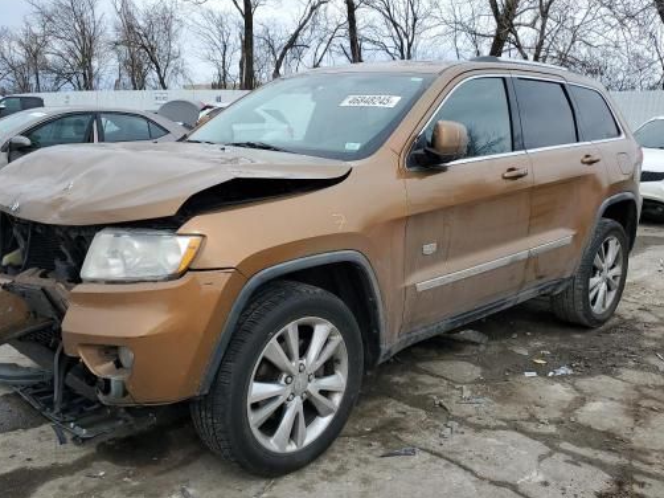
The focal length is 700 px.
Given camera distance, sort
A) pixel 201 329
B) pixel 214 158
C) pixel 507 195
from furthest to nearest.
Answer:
pixel 507 195 > pixel 214 158 > pixel 201 329

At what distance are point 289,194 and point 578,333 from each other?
125 inches

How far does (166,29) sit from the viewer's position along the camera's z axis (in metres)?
42.6

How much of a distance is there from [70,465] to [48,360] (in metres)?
0.49

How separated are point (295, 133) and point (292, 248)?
1074 mm

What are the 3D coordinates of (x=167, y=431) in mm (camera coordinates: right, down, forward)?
(-823, 909, 3453)

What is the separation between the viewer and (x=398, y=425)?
3.61 m

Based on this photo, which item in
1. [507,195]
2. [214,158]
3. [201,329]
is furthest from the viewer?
[507,195]

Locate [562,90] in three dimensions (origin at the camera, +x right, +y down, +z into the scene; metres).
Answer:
(1.57, -1.08, 4.89)

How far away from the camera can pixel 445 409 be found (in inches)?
150

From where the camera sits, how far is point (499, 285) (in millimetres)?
4141

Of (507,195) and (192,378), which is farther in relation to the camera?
(507,195)

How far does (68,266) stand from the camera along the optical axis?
9.57ft

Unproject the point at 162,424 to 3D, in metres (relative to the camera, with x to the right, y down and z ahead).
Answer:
(-0.87, 0.89, 3.52)

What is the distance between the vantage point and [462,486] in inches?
120

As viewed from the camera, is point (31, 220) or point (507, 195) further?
point (507, 195)

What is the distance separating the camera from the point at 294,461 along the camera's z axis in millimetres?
3035

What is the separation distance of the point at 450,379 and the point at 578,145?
6.04 ft

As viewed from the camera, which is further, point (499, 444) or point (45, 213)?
point (499, 444)

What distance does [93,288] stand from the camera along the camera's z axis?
262 centimetres

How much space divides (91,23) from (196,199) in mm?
42742

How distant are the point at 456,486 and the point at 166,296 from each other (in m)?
1.51

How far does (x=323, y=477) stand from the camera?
307 centimetres
